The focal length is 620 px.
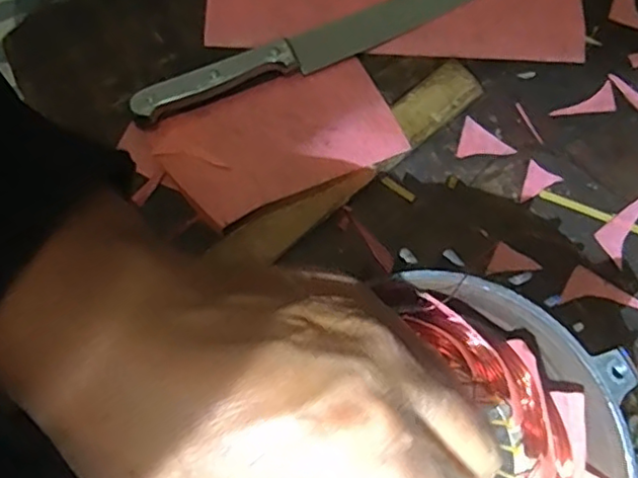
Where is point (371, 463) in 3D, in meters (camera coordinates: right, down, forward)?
(0.013, 0.054, 0.155)

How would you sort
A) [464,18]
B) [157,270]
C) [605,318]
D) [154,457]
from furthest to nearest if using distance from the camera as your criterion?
[464,18] → [605,318] → [157,270] → [154,457]

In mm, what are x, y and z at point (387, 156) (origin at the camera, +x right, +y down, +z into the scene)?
(44, -54, 397)

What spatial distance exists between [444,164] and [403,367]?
0.858 ft

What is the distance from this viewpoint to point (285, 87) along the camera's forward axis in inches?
16.47

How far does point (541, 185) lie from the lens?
1.342 ft

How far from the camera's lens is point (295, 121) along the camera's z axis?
0.41m

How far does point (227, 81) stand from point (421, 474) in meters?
0.32

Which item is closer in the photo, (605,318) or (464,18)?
(605,318)

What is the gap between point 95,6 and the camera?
0.44 m

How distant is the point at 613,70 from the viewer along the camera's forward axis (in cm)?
42.7

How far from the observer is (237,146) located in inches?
15.69

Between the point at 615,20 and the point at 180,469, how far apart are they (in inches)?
17.06

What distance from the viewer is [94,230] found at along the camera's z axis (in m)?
0.18

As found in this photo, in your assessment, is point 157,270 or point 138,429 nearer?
point 138,429

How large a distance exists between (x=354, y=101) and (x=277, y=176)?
3.09 inches

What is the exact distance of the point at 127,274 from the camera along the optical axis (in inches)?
6.82

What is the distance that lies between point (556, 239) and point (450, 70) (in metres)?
0.13

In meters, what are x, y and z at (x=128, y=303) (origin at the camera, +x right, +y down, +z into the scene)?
(-0.051, 0.017, 0.167)

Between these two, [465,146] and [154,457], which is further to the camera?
[465,146]

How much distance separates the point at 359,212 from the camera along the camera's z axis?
0.41m

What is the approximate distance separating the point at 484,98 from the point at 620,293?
155 millimetres

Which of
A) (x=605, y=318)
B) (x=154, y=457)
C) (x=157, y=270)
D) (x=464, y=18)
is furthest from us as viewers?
(x=464, y=18)
